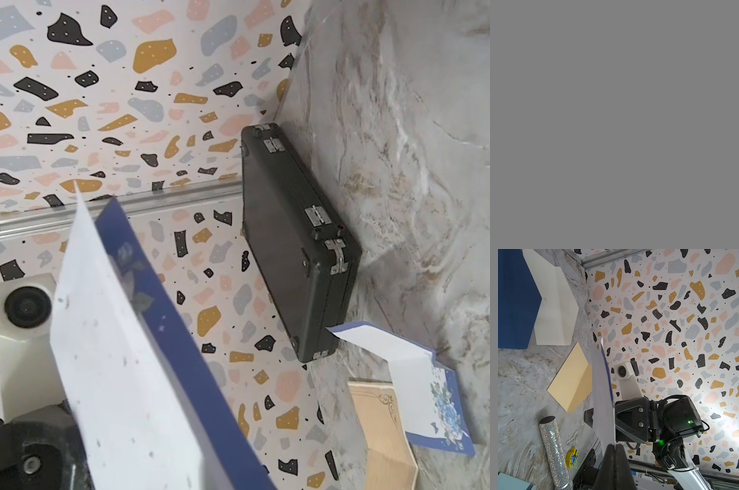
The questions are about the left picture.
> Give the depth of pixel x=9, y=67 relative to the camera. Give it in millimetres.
around 509 mm
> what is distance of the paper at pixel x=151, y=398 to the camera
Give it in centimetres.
around 10.9 cm
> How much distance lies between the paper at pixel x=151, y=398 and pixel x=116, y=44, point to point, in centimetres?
around 48.6 cm
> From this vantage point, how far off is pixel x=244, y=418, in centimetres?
around 78.8 cm
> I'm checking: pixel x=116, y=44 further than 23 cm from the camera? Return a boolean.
true
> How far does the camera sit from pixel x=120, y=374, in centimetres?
around 12.4 cm
